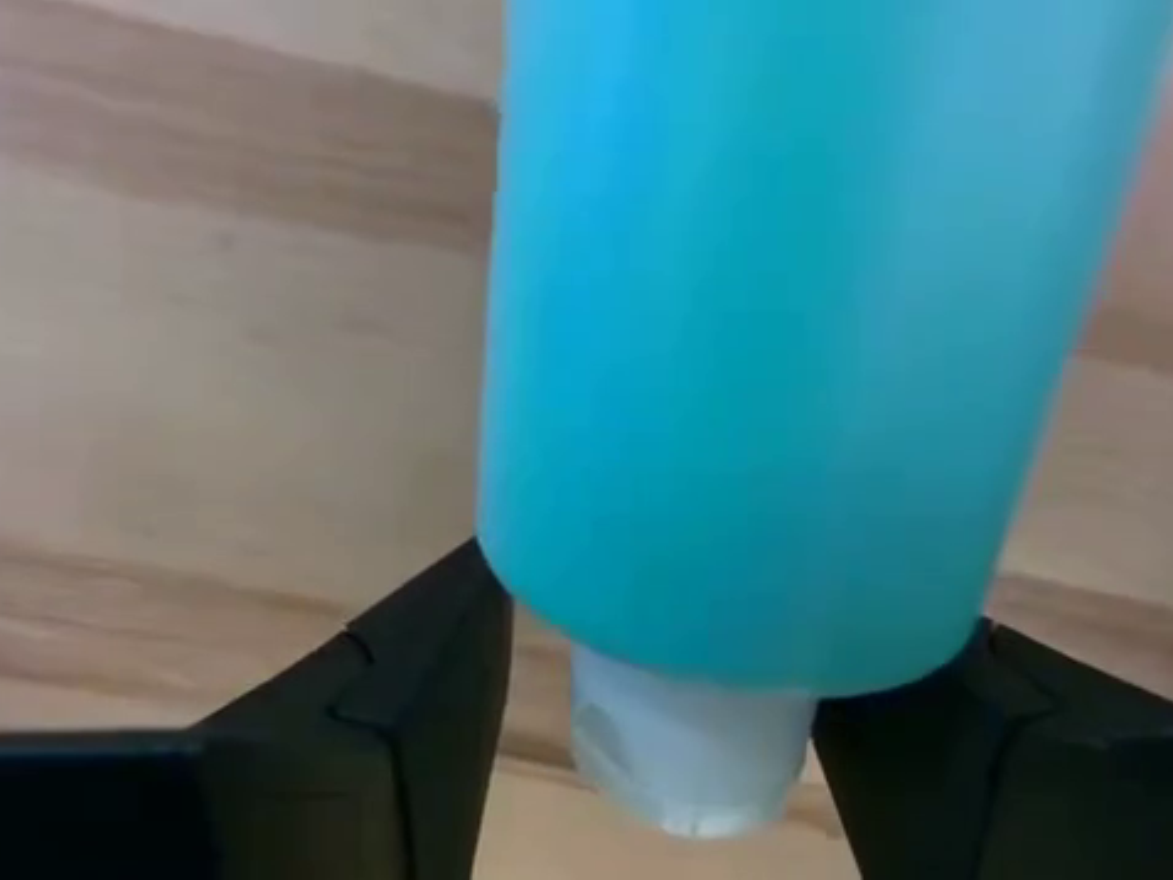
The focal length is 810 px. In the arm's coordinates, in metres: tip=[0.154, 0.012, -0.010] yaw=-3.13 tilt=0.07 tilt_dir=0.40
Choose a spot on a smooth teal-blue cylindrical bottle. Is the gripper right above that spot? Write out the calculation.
Smooth teal-blue cylindrical bottle: pixel (817, 170)
Spot straight below the gripper: (663, 568)
Gap right in the image ≈ 0.007 m
Gap up in the image ≈ 0.055 m
Image right, in the arm's axes = (cos(yaw), sin(yaw)) = (cos(-3.13), sin(-3.13)) = (-1.000, -0.012)
Image up, in the arm's axes = (-sin(yaw), cos(yaw)) = (0.012, -1.000)
Move = gap right * image right + gap up * image up = 0.007 * (-1.000, -0.012) + 0.055 * (0.012, -1.000) = (-0.006, -0.055) m
New position = tip + move = (0.154, 0.012) + (-0.006, -0.055) = (0.148, -0.043) m
Distance to move = sqrt((-0.006)^2 + (-0.055)^2) = 0.055 m
Lined up (within 0.02 m)? 0.055 >= 0.02, so no
